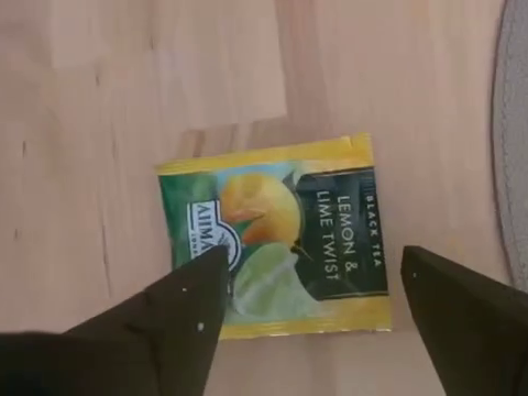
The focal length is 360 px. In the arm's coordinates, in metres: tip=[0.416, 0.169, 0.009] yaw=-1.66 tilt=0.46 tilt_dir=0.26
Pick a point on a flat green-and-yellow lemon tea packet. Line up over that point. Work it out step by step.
Flat green-and-yellow lemon tea packet: at (272, 233)
Spot straight below the gripper: (322, 258)
Gap right in the picture ≈ -0.017 m
Gap up in the picture ≈ 0.009 m
Picture right, in the arm's axes = (cos(yaw), sin(yaw)) = (cos(-1.66), sin(-1.66)) = (-0.089, -0.996)
Picture up, in the arm's axes = (-sin(yaw), cos(yaw)) = (0.996, -0.089)
Move = gap right × picture right + gap up × picture up = -0.017 × (-0.089, -0.996) + 0.009 × (0.996, -0.089) = (0.010, 0.016) m
Goal = tip + move = (0.416, 0.169) + (0.010, 0.016) = (0.426, 0.185) m
Length of the move = √(0.010² + 0.016²) = 0.019 m
Already lined up (within 0.02 m)? 0.019 < 0.02, so yes
